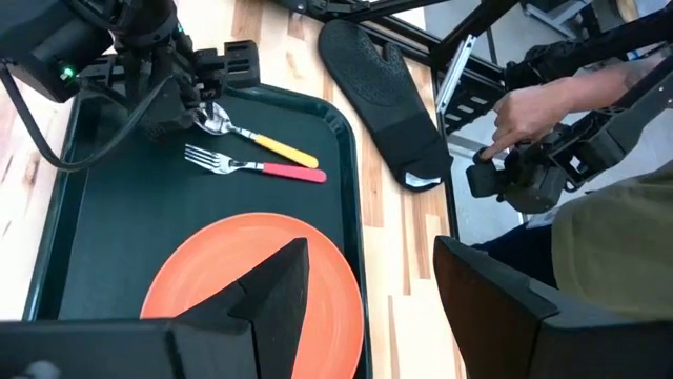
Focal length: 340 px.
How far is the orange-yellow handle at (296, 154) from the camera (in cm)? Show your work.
Physical size: about 9.7 cm
Edge pixels: (257, 137), (318, 165)
Size in pixels = sqrt((318 - 257)^2 + (165 - 137)^2) = 67 px
Depth = focal length * physical size / size in pixels = 340 * 9.7 / 67 = 49.2 cm
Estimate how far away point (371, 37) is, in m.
0.666
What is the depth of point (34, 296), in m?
0.314
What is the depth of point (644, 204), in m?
0.561
